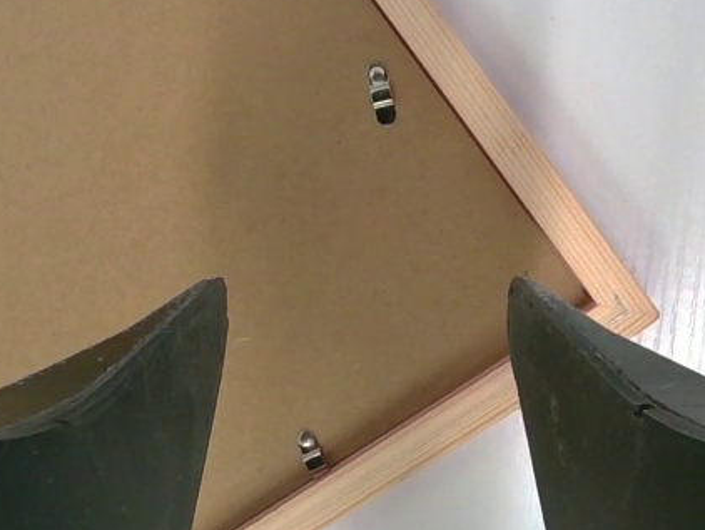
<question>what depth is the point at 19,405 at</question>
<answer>About 0.081 m.</answer>
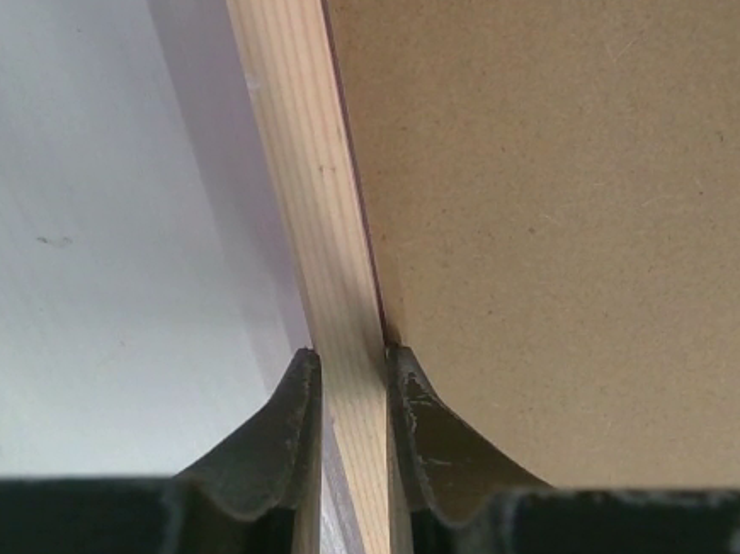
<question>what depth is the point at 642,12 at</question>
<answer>About 0.128 m.</answer>
